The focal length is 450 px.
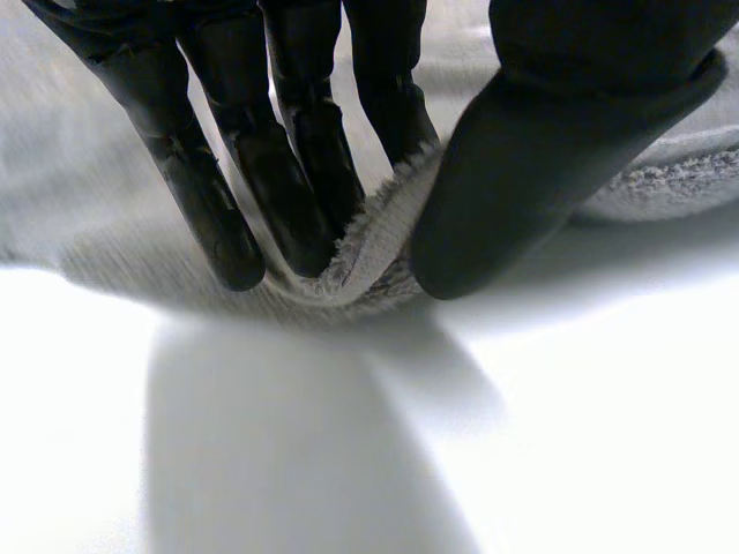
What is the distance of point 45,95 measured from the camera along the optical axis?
55.9 centimetres

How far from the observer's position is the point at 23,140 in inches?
22.36

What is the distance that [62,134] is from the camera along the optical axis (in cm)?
58.2

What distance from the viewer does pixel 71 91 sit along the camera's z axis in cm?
56.7
